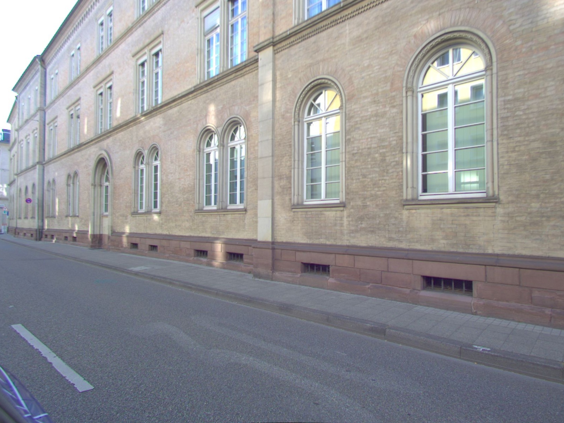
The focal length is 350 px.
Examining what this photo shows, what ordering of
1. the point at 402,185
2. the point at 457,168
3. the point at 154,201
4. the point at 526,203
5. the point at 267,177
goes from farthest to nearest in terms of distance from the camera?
the point at 154,201
the point at 267,177
the point at 402,185
the point at 457,168
the point at 526,203

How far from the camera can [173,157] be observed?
13.3 meters

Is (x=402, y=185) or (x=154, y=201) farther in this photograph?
(x=154, y=201)

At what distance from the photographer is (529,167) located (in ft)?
16.6

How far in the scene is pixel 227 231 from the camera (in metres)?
10.7

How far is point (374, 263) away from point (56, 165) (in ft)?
86.5

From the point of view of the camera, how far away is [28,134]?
103 feet

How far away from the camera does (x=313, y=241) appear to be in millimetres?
7936

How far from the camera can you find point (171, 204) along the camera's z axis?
13.4 meters

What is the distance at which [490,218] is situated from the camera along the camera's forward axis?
5.40m

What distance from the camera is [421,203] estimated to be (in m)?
6.14

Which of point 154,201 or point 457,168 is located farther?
point 154,201

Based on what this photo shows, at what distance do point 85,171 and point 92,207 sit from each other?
8.35ft

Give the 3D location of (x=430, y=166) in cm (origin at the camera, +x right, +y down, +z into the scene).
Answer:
(288, -85, 675)

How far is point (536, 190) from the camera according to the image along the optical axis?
4987 millimetres

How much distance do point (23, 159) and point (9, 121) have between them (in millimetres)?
14699

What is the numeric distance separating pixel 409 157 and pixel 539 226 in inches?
89.6

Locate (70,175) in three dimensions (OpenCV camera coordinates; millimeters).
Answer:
(-13571, -2245, 22942)

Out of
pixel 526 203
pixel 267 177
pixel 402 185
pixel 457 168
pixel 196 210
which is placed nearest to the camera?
pixel 526 203

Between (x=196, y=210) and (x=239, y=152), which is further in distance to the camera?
(x=196, y=210)

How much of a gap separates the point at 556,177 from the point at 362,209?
3.17 metres

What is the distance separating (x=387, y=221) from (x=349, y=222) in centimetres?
87

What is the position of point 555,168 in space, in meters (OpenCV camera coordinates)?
(3.85, -0.58, 4.84)
